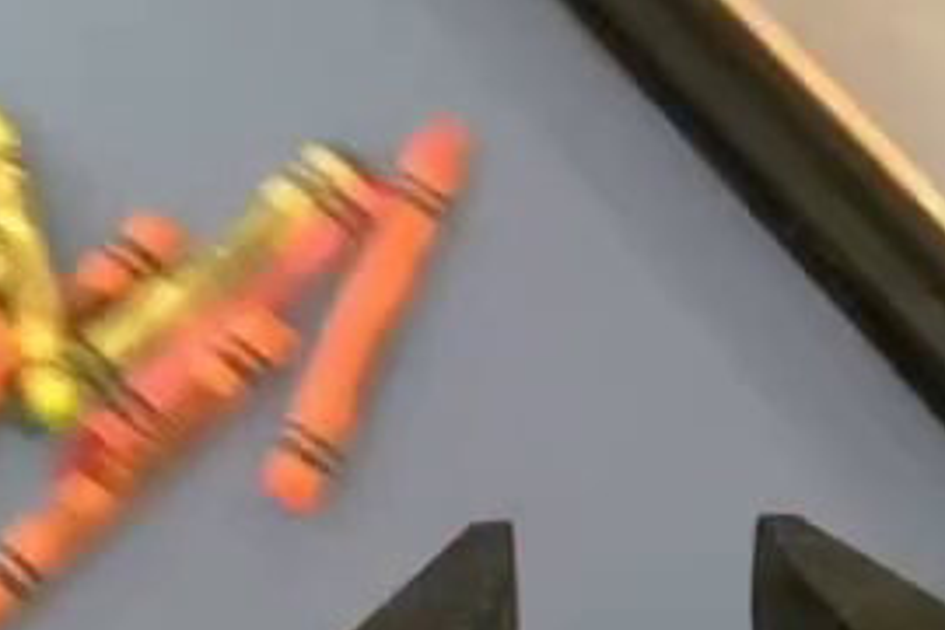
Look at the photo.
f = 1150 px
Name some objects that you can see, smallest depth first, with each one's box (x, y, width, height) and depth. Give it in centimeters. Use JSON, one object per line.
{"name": "yellow crayon", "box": [84, 175, 234, 196], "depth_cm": 24.0}
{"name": "orange crayon", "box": [262, 119, 210, 392], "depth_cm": 24.0}

